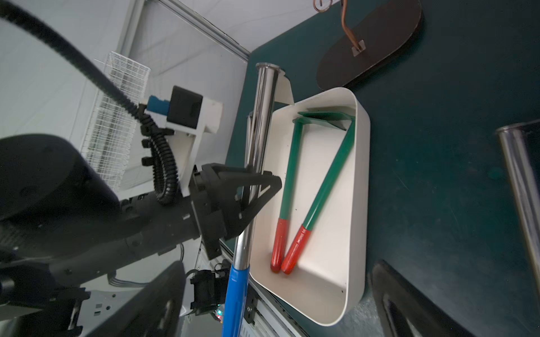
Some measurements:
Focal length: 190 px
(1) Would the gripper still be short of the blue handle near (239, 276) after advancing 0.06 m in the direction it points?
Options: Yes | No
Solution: Yes
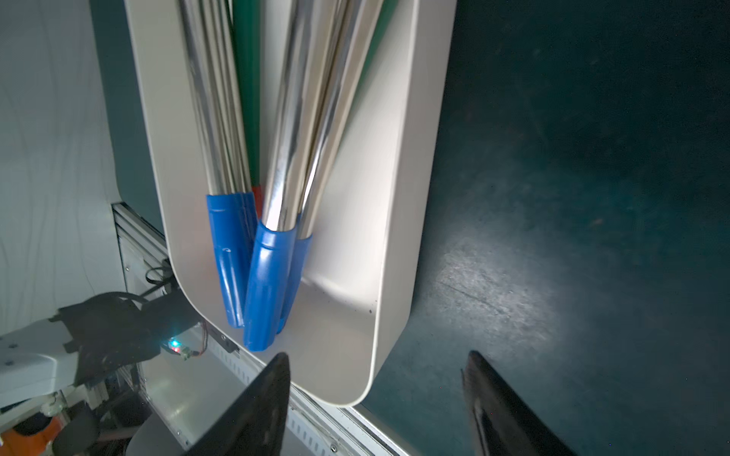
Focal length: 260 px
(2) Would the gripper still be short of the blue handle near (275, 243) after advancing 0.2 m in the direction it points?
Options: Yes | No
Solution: No
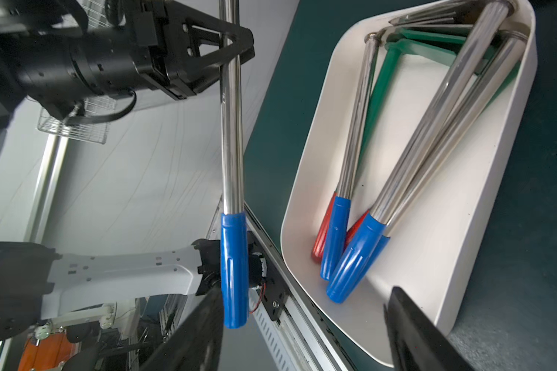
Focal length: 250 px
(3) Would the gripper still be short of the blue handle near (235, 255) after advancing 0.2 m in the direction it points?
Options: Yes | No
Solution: No
